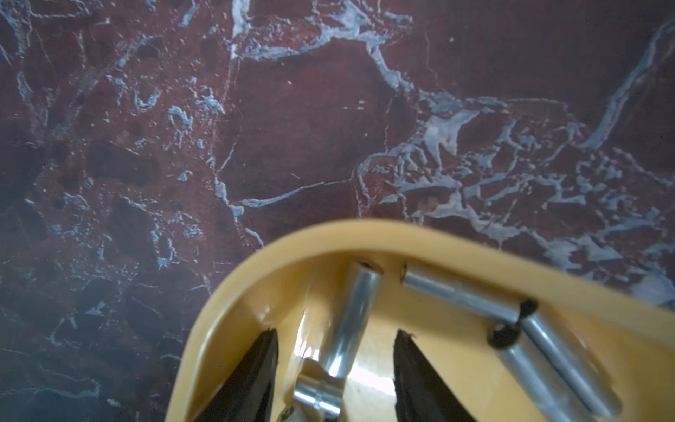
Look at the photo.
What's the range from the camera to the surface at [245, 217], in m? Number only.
0.129

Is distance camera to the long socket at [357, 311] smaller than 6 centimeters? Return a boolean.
False

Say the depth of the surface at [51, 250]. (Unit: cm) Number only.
15.5

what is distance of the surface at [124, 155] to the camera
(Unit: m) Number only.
0.141

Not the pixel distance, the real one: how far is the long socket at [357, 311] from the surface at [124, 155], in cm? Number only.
15.7

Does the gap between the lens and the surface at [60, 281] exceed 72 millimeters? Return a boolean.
True

